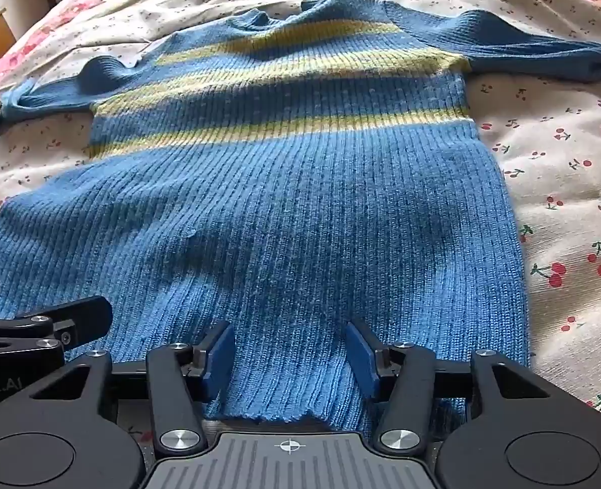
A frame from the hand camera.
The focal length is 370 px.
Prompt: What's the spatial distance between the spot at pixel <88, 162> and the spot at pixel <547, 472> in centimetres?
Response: 37.5

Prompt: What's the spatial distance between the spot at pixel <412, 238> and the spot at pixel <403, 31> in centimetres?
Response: 25.8

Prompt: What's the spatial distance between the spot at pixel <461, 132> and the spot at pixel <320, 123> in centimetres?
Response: 10.0

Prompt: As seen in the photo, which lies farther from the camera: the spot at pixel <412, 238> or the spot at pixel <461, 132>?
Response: spot at pixel <461, 132>

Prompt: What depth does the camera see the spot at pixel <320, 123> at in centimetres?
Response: 26.2

